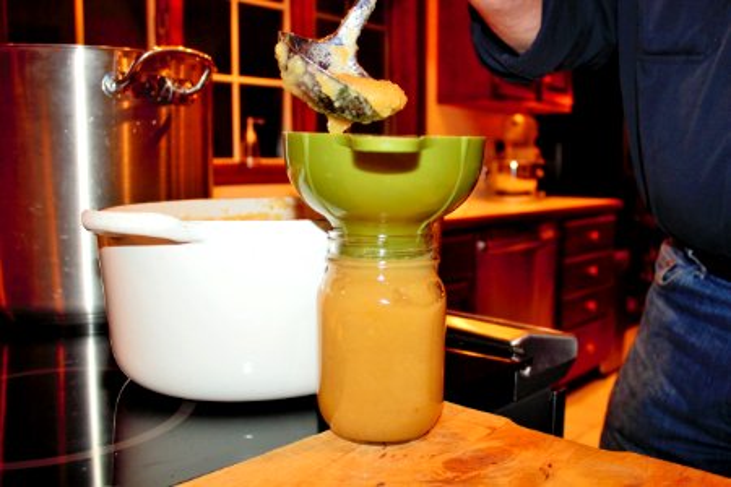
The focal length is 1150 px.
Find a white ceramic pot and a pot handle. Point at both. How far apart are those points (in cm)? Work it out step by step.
White ceramic pot: at (211, 296), depth ≈ 90.7 cm
Pot handle: at (140, 226), depth ≈ 87.7 cm
Offset in the image plane ≈ 7.4 cm
Depth offset = 90.7 − 87.7 = 3.0 cm
Straight-line distance = √(offset in the image plane² + depth offset²) = √(7.4² + 3.0²) = 8.0 cm
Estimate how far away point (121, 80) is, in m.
1.148
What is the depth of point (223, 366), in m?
0.918
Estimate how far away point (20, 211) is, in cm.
115.2
